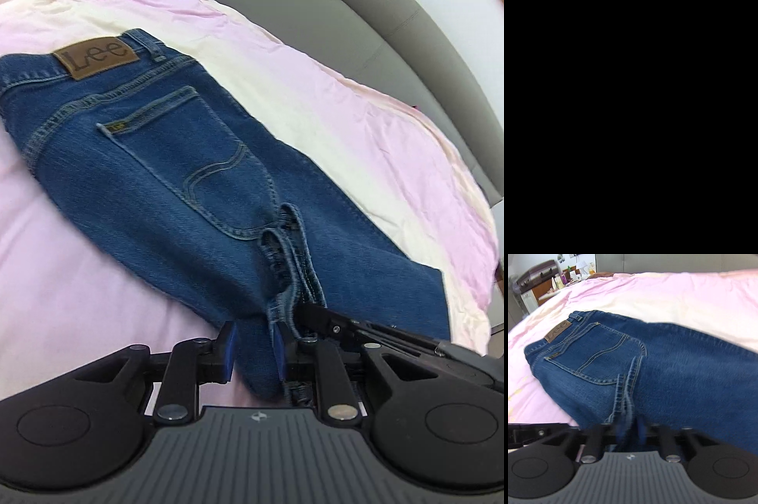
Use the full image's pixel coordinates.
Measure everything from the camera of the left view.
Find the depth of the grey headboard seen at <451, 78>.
About 30.0 in.
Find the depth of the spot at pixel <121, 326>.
About 5.8 in.
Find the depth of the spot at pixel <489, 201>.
About 41.2 in.
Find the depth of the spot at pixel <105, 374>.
About 3.0 in.
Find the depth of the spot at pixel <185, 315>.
About 7.1 in.
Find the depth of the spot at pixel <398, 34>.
About 27.7 in.
